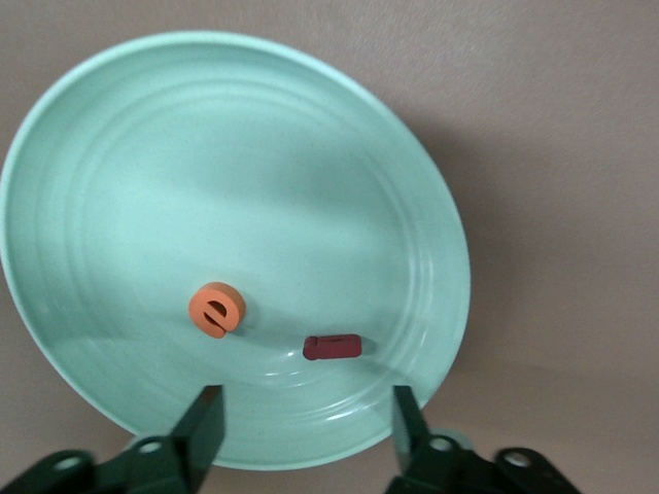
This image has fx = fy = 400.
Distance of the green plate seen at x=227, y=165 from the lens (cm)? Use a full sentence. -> In this image, the depth of the green plate seen at x=227, y=165 is roughly 16.8 cm.
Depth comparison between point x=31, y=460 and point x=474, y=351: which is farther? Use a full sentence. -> Between point x=31, y=460 and point x=474, y=351, the object deeper in the scene is point x=31, y=460.
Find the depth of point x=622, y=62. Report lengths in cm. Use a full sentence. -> From the viewpoint of this photo, point x=622, y=62 is 14.5 cm away.
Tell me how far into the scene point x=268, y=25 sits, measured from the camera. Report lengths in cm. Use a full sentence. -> The distance from the camera to point x=268, y=25 comes out to 15.1 cm.
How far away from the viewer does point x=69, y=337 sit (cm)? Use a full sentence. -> Point x=69, y=337 sits 19.1 cm from the camera.
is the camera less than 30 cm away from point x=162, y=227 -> Yes
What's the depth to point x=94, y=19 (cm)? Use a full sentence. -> Relative to the camera, point x=94, y=19 sits at a depth of 15.6 cm.
